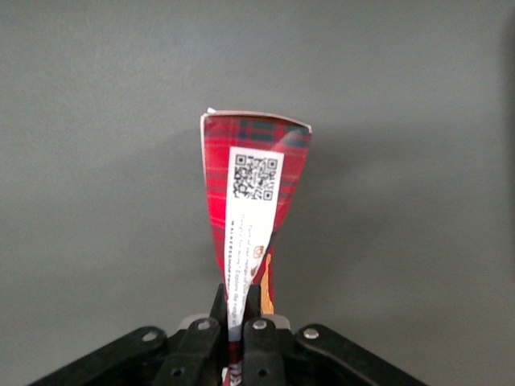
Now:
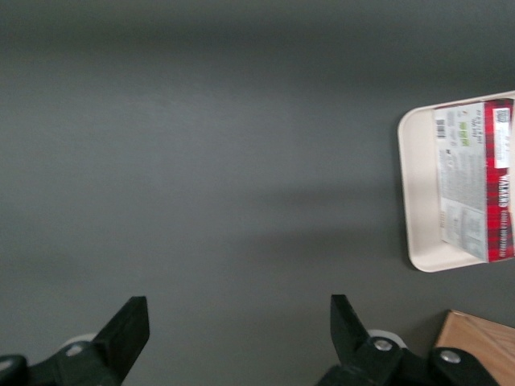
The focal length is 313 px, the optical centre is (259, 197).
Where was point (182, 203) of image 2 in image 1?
[108, 225]
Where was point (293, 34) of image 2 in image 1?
out of view
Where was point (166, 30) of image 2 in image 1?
out of view
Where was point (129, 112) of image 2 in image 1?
out of view
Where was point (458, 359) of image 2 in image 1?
on the gripper
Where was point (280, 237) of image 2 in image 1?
[300, 267]
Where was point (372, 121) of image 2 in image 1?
[470, 19]
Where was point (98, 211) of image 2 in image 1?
out of view
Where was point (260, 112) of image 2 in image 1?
[235, 24]
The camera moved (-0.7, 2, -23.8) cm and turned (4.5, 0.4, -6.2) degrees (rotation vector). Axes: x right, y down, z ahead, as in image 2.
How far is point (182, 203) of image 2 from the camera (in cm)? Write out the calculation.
In image 1: (108, 225)
Lens distortion: small
With the camera's turn undone = (108, 225) rotated by (-4.5, -0.4, 6.2) degrees = (101, 233)
Disparity in x = 101 - 182 = -81 px
Pixels from centre = 101 - 259 = -158 px
Depth = (focal length * move right - pixels from centre * move ahead) / disparity = (313 * (-0.7) - (-158) * (-23.8)) / (-81) = (-219.1 - 3760.4) / (-81) = -3979.5 / (-81) = 49.1 cm
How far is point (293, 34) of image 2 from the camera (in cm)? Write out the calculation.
In image 1: out of view, so can't triangulate
Depth: about 45.3 cm
